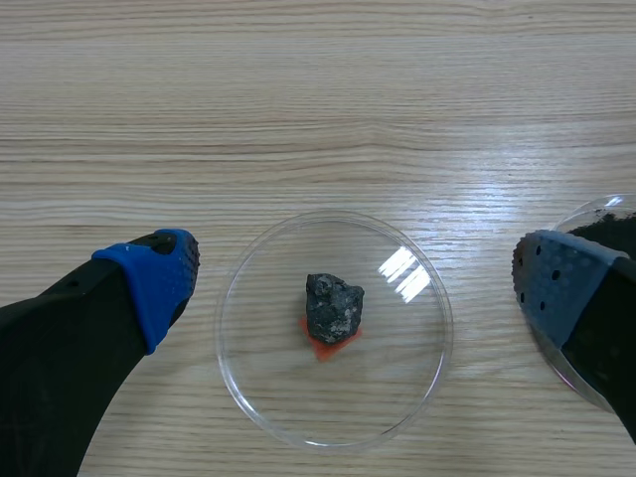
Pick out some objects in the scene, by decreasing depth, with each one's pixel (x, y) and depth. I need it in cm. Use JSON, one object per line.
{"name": "clear petri dish", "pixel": [623, 206], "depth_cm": 17.8}
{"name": "black powder", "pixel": [615, 234], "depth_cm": 17.3}
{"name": "orange paper piece", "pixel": [323, 352], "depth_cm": 16.1}
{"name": "clear petri dish", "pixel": [375, 387], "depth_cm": 15.6}
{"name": "dark gray rock", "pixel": [334, 307], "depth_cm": 14.7}

